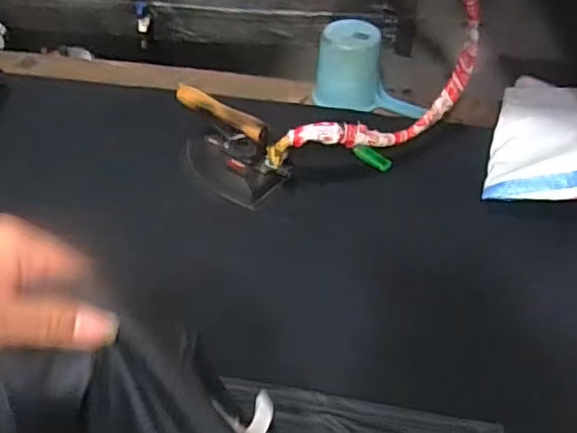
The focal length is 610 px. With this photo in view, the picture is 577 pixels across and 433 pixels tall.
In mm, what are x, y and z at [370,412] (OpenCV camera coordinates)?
(100, 242, 725)

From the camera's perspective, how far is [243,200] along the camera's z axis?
1019 millimetres

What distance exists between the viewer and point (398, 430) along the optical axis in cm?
70.3

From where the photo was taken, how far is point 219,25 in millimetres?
1621

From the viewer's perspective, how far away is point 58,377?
331 mm

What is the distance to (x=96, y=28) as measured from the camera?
5.577ft

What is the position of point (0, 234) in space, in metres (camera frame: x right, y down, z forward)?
(-0.145, 0.010, 0.312)

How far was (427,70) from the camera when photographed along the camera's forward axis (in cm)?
161.6

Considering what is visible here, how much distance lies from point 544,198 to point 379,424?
44.8 cm

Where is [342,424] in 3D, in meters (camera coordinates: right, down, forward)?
(0.064, 0.247, 0.700)

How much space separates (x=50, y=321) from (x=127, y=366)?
0.173ft

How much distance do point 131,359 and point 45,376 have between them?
0.046 metres

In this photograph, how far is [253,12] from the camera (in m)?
1.616

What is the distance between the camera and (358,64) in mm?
1228

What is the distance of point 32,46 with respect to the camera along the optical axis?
1647mm
